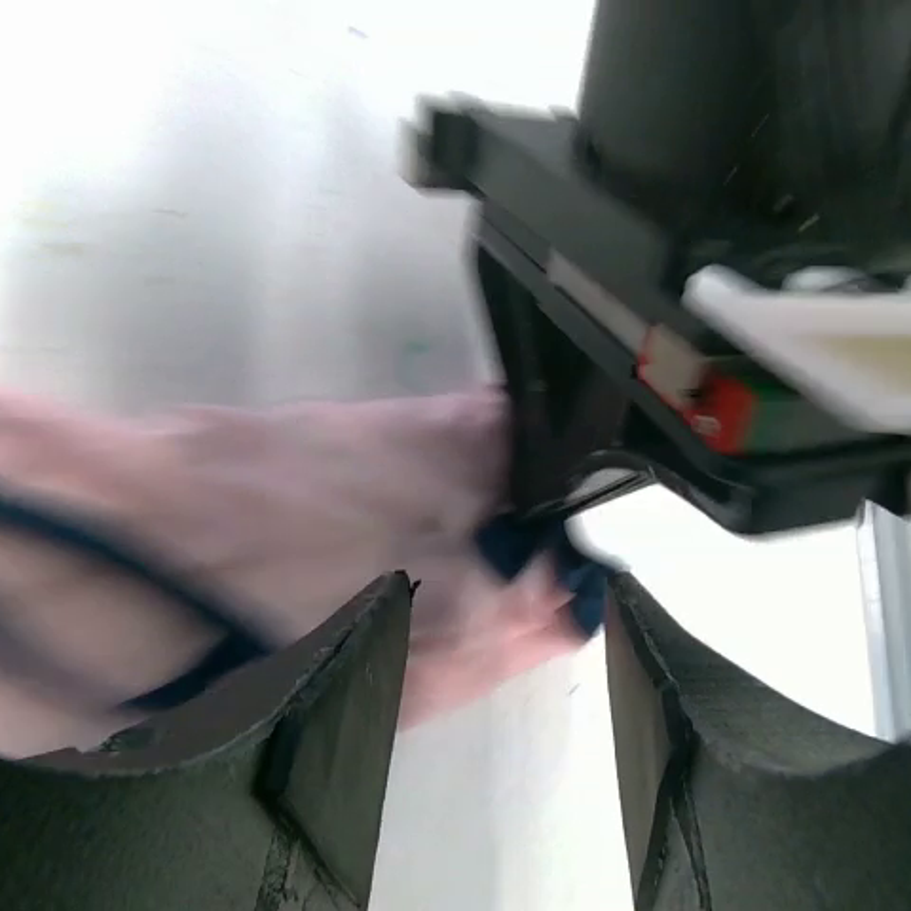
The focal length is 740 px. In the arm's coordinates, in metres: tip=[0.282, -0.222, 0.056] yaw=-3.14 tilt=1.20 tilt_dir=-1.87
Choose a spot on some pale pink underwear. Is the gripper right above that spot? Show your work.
Pale pink underwear: at (217, 513)
Going straight down, the gripper lands at: (400, 597)
Offset right in the picture ≈ -0.047 m
Offset up in the picture ≈ 0.014 m
Picture right, in the arm's axes = (cos(yaw), sin(yaw)) = (cos(-3.14), sin(-3.14)) = (-1.000, -0.002)
Picture up, in the arm's axes = (-sin(yaw), cos(yaw)) = (0.002, -1.000)
Move = offset right · picture right + offset up · picture up = -0.047 · (-1.000, -0.002) + 0.014 · (0.002, -1.000) = (0.047, -0.014) m
New position = tip + move = (0.282, -0.222) + (0.047, -0.014) = (0.329, -0.236) m
Length of the move = √(0.047² + (-0.014)²) = 0.049 m
Lined up (within 0.02 m)? 0.049 ≥ 0.02, so no
